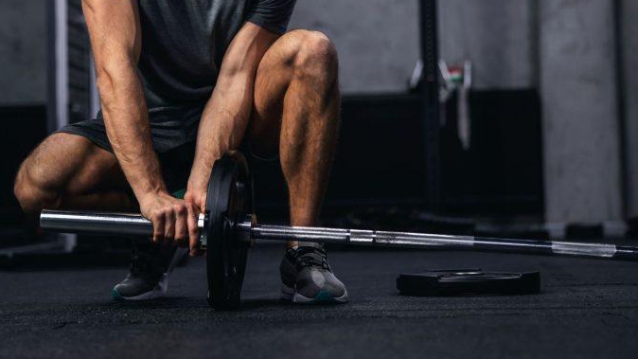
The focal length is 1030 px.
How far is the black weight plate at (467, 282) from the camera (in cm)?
214.3
